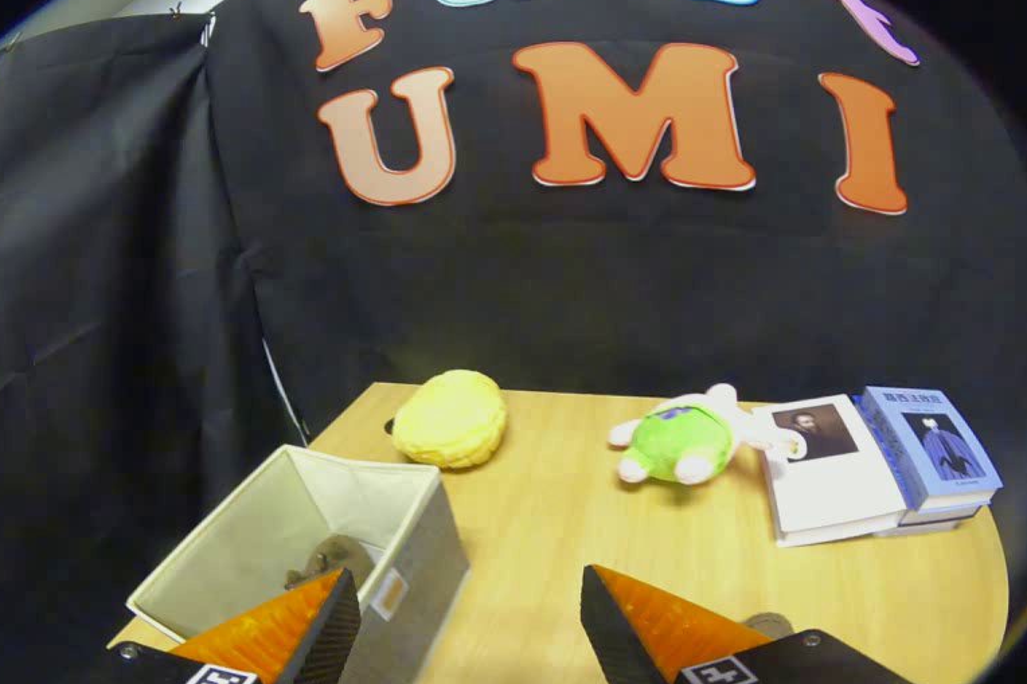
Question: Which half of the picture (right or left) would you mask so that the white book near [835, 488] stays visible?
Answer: left

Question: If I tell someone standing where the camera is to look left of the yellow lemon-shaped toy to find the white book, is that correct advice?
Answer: no

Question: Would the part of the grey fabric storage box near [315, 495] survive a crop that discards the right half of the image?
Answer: yes

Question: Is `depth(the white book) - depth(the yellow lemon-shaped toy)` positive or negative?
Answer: negative

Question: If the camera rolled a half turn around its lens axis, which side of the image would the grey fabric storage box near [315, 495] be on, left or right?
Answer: right

